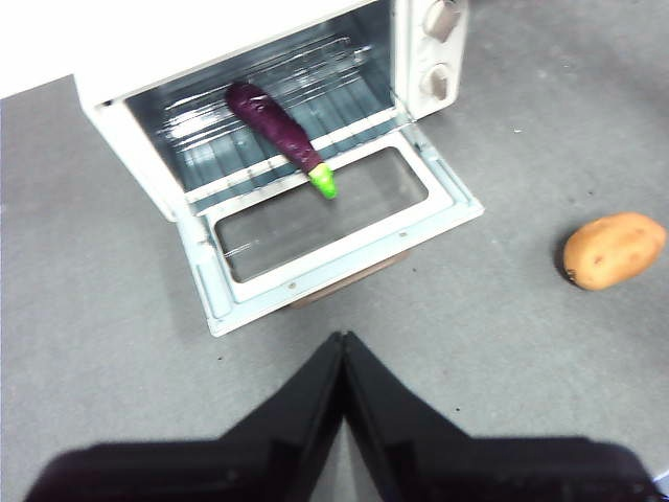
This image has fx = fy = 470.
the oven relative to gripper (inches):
right: 3.7, up: 4.0, forward: 16.4
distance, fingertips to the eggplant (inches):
14.7
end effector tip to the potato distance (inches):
15.6
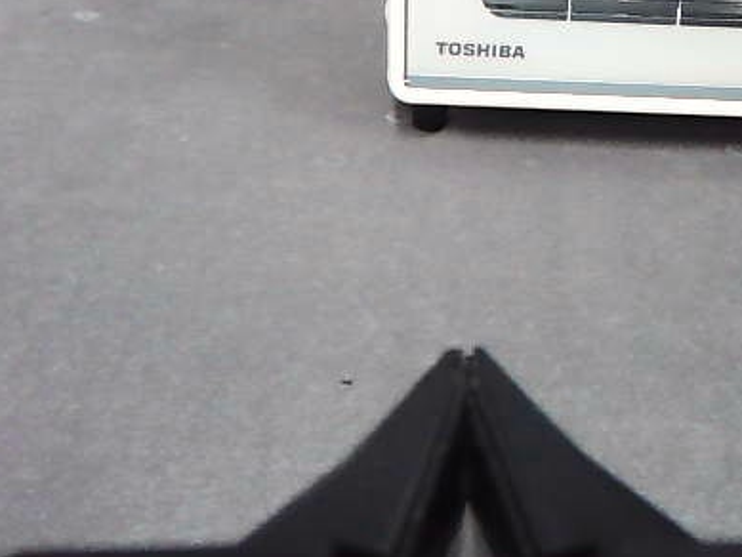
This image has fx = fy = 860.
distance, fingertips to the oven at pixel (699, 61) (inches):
12.6
